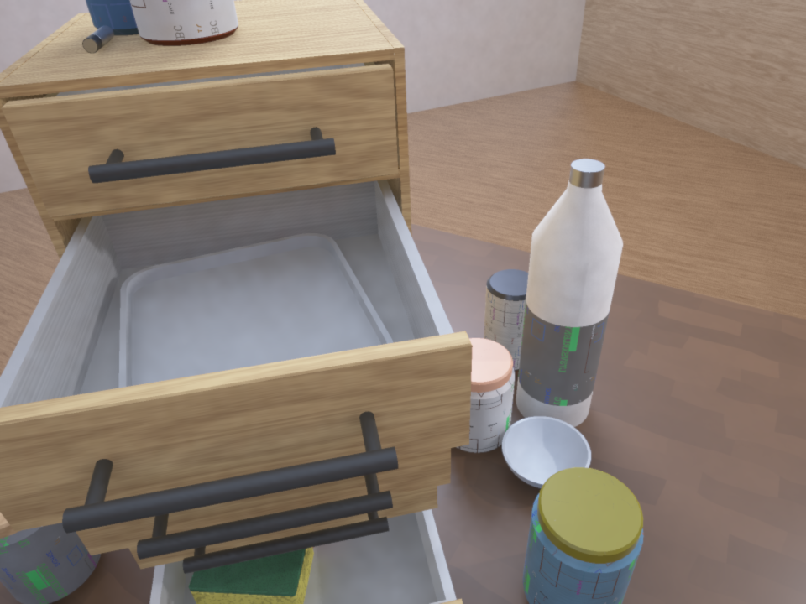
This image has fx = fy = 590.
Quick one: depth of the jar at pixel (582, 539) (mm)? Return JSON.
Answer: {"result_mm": 444}
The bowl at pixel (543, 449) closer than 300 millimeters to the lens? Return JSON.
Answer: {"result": false}
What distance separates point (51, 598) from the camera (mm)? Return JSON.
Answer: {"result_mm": 542}
